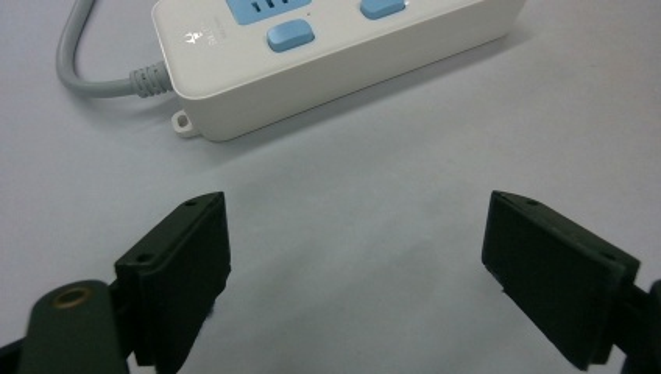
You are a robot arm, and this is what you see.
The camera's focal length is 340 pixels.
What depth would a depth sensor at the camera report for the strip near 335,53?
Approximately 134mm
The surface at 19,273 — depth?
Approximately 126mm
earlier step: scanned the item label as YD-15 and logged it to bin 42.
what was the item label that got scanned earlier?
the scanned item label was YD-15.
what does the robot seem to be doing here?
it looks like the open gripper is getting ready to handle the power strip.
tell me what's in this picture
a white power strip with blue switches and a grey cord sits on a pale surface, with the two dark fingers of a gripper in front of it.
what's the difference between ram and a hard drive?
ram holds data temporarily while the computer is running, while a hard drive keeps it even when the power is off.
